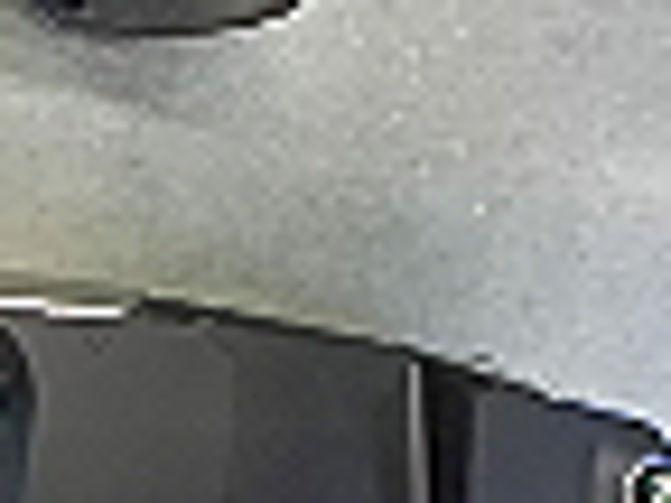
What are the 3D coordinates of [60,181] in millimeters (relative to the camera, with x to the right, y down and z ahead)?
(-239, -62, 713)

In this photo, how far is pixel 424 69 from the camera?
98.1 cm

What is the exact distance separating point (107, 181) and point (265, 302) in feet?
0.672

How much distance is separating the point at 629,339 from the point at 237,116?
2.120 ft

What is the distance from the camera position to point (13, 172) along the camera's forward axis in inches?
27.09

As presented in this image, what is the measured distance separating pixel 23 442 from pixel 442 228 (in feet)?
2.161

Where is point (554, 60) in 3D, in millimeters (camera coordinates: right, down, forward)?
(253, -228, 1109)

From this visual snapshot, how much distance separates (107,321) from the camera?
45.3 cm

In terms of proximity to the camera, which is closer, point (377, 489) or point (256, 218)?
point (377, 489)

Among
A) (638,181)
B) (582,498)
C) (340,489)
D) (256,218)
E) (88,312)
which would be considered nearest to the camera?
(88,312)

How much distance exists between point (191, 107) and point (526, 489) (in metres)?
0.437

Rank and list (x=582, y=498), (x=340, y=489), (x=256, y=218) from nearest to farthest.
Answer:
(x=340, y=489)
(x=582, y=498)
(x=256, y=218)

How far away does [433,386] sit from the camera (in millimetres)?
644

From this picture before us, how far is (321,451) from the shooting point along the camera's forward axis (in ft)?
1.912

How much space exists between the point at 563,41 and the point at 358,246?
1.307 feet

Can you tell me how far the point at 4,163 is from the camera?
0.683 meters

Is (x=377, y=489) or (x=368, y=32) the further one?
(x=368, y=32)

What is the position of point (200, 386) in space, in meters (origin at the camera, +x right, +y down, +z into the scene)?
(-0.078, 0.078, 0.483)

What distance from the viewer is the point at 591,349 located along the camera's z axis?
3.783 ft

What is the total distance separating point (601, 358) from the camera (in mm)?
1165

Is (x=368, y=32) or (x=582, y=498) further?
(x=368, y=32)

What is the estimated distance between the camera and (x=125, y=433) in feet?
1.477

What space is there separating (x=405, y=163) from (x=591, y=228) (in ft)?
1.023
